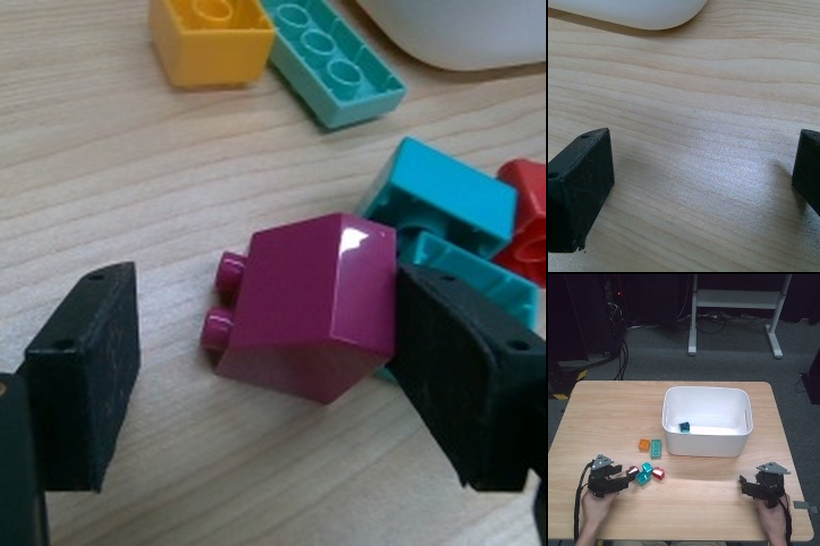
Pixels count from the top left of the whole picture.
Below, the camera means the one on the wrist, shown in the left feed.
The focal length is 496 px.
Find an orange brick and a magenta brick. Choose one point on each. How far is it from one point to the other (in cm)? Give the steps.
Orange brick: at (210, 39), depth ≈ 14.6 cm
Magenta brick: at (310, 305), depth ≈ 8.6 cm
Offset across the image ≈ 7.7 cm
Depth offset = 14.6 − 8.6 = 6.0 cm
Straight-line distance = √(offset across the image² + depth offset²) = √(7.7² + 6.0²) = 9.8 cm
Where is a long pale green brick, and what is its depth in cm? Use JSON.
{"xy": [331, 62], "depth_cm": 16.8}
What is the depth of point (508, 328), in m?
0.071
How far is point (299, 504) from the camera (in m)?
0.105
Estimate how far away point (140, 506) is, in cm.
9.9
